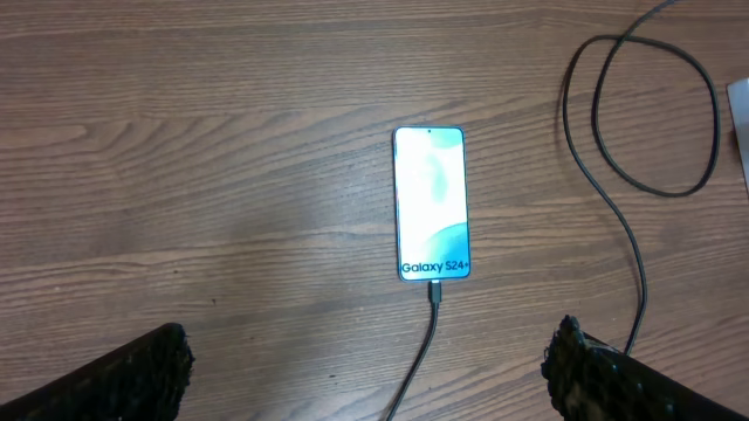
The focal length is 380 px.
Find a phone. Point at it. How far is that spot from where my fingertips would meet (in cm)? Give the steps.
Where the fingertips would meet: pixel (371, 345), depth: about 9.5 cm
Phone: pixel (427, 146), depth: about 39.8 cm
Ahead = object depth - fingertip depth = 39.8 - 9.5 = 30.3 cm
Right of the fingertips: about 5.5 cm
Down from the fingertips: about -10.1 cm
Total distance = sqrt(ahead^2 + right^2 + down^2) = sqrt(30.3^2 + 5.5^2 + (-10.1)^2) = 32.4 cm
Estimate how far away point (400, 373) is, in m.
0.39
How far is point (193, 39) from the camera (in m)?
0.38
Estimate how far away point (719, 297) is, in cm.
45.4
